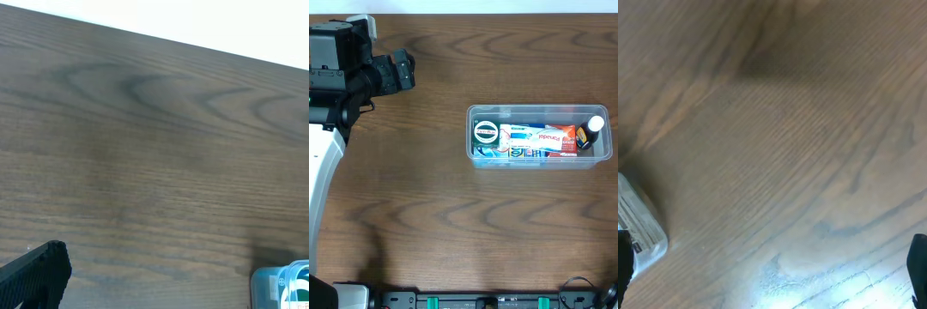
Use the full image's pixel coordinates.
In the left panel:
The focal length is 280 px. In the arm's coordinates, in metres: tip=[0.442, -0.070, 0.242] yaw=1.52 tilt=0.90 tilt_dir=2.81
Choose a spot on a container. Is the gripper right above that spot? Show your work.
Container: pixel (274, 279)
Where the gripper would land: (117, 263)
Error right in the image ~ 0.167 m
Error up in the image ~ -0.015 m
Image right, in the arm's axes = (cos(yaw), sin(yaw)) = (cos(1.52), sin(1.52)) = (0.051, 0.999)
Image up, in the arm's axes = (-sin(yaw), cos(yaw)) = (-0.999, 0.051)
Move = error right * image right + error up * image up = 0.167 * (0.051, 0.999) + (-0.015) * (-0.999, 0.051) = (0.024, 0.166) m
Goal = tip + move = (0.442, -0.070) + (0.024, 0.166) = (0.466, 0.096) m
Distance to move = sqrt(0.024**2 + 0.166**2) = 0.168 m
Lined up (within 0.02 m)? 0.168 >= 0.02, so no
